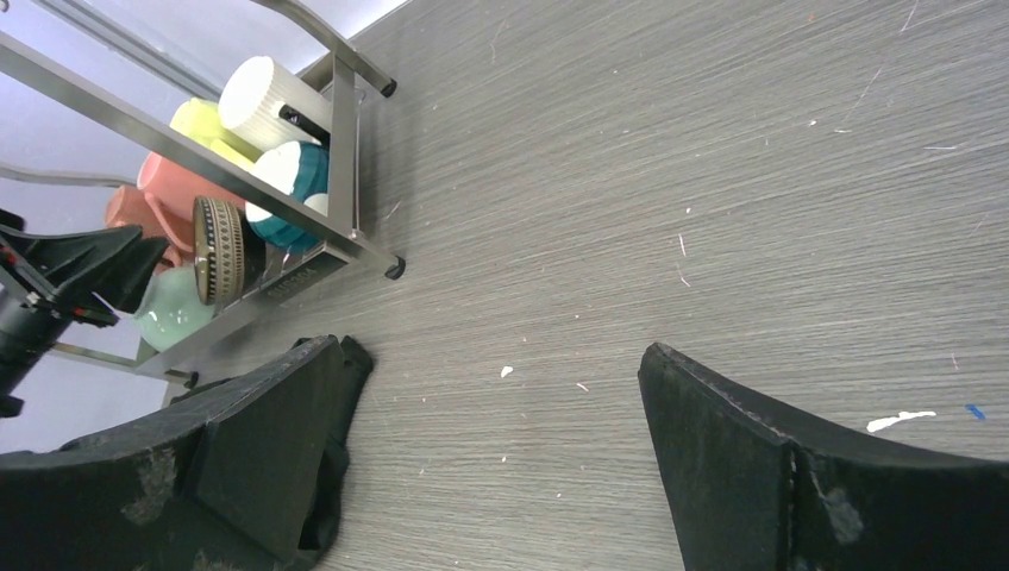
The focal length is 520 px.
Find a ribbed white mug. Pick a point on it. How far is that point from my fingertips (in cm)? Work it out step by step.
Where the fingertips would meet: at (488, 354), depth ~ 14.9 cm
Ribbed white mug: at (264, 88), depth ~ 49.4 cm
Ahead = object depth - fingertip depth = 49.4 - 14.9 = 34.5 cm
Right of the fingertips ~ -22.3 cm
Down from the fingertips ~ -21.5 cm
Distance = sqrt(ahead**2 + right**2 + down**2) = sqrt(34.5**2 + (-22.3)**2 + (-21.5)**2) = 46.4 cm
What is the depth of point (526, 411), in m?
0.362
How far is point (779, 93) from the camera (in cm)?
32.9
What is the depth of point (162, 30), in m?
0.809
